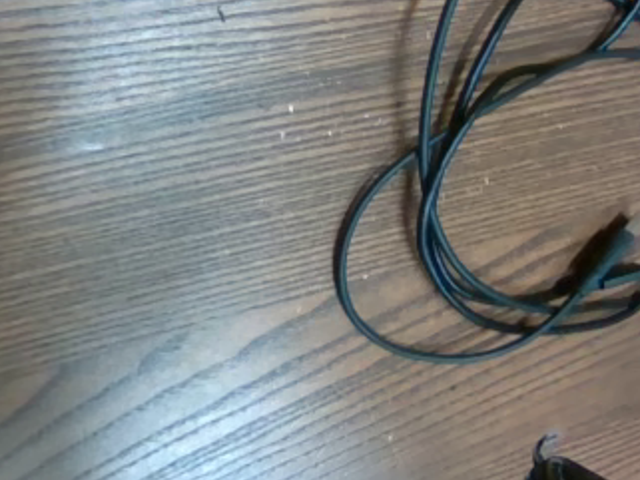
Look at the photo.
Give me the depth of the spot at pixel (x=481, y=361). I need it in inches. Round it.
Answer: Approx. 13 inches
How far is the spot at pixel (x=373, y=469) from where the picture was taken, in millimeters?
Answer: Approx. 315 millimeters
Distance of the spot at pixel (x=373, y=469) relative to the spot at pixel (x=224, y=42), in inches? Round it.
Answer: Approx. 8 inches
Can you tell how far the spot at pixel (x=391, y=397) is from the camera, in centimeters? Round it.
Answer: Approx. 31 centimeters
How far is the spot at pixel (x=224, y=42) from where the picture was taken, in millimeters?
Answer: Approx. 240 millimeters
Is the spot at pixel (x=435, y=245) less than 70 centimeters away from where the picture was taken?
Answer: Yes
